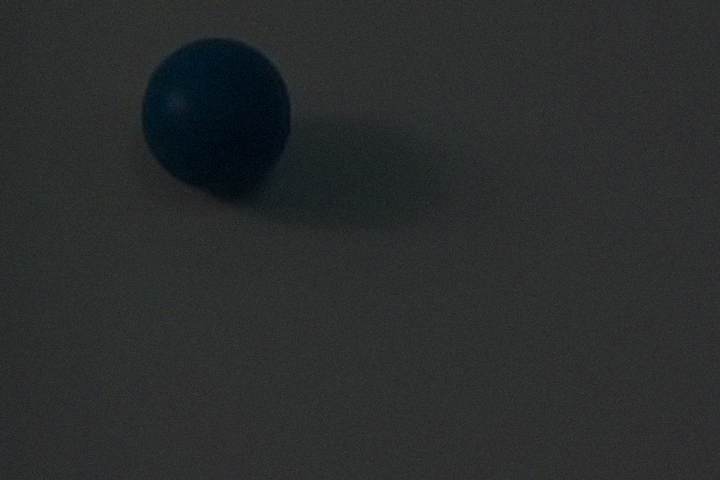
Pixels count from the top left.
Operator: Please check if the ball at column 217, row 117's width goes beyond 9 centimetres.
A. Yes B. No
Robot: B
